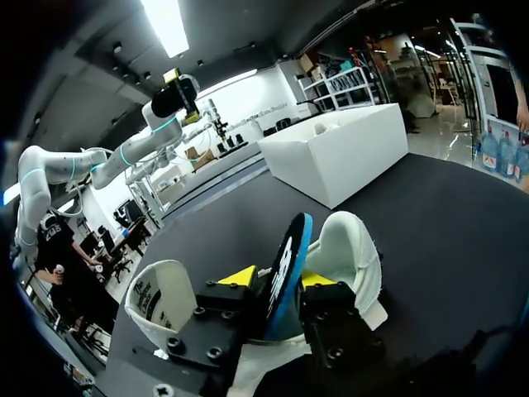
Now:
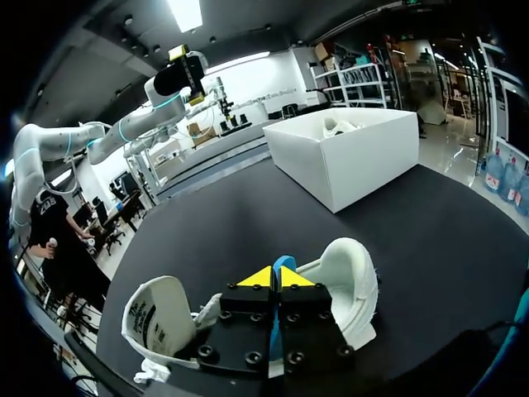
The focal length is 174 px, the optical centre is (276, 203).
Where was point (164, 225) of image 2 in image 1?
[171, 244]
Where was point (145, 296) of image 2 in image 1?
[151, 277]
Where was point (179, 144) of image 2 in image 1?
[179, 169]
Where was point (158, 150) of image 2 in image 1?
[158, 177]
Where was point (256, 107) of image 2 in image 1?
[251, 126]
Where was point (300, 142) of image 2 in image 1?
[291, 146]
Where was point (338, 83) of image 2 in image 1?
[327, 92]
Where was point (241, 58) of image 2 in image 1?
[230, 78]
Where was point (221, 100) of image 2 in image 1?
[215, 121]
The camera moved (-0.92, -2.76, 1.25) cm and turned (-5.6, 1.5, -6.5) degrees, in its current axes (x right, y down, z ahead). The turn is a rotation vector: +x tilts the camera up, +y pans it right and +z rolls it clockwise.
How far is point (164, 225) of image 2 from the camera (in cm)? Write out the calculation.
Match in image 1: (171, 244)
Lens distortion: too large to triangulate
Depth by eye ≈ 52.4 cm
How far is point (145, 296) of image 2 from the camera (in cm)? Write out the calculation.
Match in image 1: (151, 277)
Lens distortion: too large to triangulate
Depth by eye ≈ 7.0 cm
